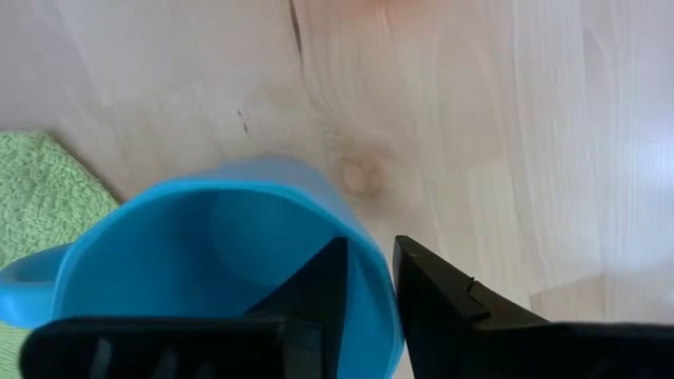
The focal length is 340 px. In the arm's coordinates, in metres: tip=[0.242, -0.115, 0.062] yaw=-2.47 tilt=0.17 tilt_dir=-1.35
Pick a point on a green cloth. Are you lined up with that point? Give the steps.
Green cloth: pixel (55, 199)
Spot straight below the gripper: (349, 202)
Error right in the picture ~ -0.134 m
Error up in the picture ~ 0.010 m
Picture right, in the arm's axes = (cos(yaw), sin(yaw)) = (cos(-2.47), sin(-2.47)) = (-0.783, -0.622)
Picture up, in the arm's axes = (-sin(yaw), cos(yaw)) = (0.622, -0.783)
Move = error right * picture right + error up * picture up = -0.134 * (-0.783, -0.622) + 0.010 * (0.622, -0.783) = (0.111, 0.076) m
Goal = tip + move = (0.242, -0.115) + (0.111, 0.076) = (0.353, -0.039) m
Distance to move = sqrt(0.111**2 + 0.076**2) = 0.135 m
Lined up (within 0.02 m)? 0.135 >= 0.02, so no
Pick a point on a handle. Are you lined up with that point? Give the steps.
Handle: pixel (22, 310)
Spot straight below the gripper: (349, 202)
Error right in the picture ~ -0.093 m
Error up in the picture ~ -0.006 m
Picture right, in the arm's axes = (cos(yaw), sin(yaw)) = (cos(-2.47), sin(-2.47)) = (-0.783, -0.622)
Picture up, in the arm's axes = (-sin(yaw), cos(yaw)) = (0.622, -0.783)
Move = error right * picture right + error up * picture up = -0.093 * (-0.783, -0.622) + (-0.006) * (0.622, -0.783) = (0.069, 0.063) m
Goal = tip + move = (0.242, -0.115) + (0.069, 0.063) = (0.311, -0.052) m
Distance to move = sqrt(0.069**2 + 0.063**2) = 0.093 m
Lined up (within 0.02 m)? 0.093 >= 0.02, so no
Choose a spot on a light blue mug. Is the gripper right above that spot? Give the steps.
Light blue mug: pixel (193, 252)
Spot straight below the gripper: (349, 202)
Error right in the picture ~ -0.069 m
Error up in the picture ~ -0.011 m
Picture right, in the arm's axes = (cos(yaw), sin(yaw)) = (cos(-2.47), sin(-2.47)) = (-0.783, -0.622)
Picture up, in the arm's axes = (-sin(yaw), cos(yaw)) = (0.622, -0.783)
Move = error right * picture right + error up * picture up = -0.069 * (-0.783, -0.622) + (-0.011) * (0.622, -0.783) = (0.047, 0.052) m
Goal = tip + move = (0.242, -0.115) + (0.047, 0.052) = (0.289, -0.063) m
Distance to move = sqrt(0.047**2 + 0.052**2) = 0.070 m
Lined up (within 0.02 m)? 0.070 >= 0.02, so no
